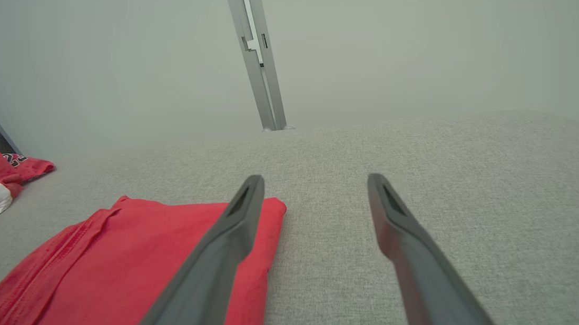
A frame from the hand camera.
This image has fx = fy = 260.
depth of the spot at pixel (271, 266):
22.2cm.
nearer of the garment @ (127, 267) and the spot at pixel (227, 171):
The garment @ (127, 267).
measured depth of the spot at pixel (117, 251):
22.3cm.
